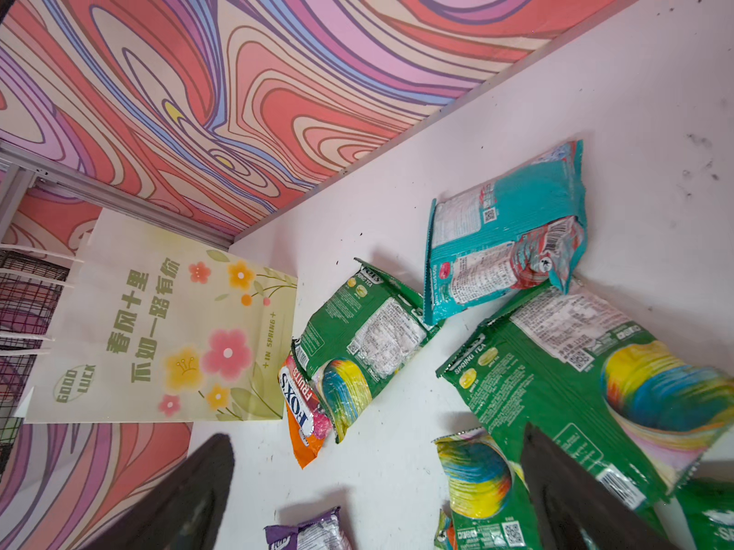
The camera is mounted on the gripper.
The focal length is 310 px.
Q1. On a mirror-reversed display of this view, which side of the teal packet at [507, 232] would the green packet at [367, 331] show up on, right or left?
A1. right

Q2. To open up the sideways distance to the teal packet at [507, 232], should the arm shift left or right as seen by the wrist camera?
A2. left

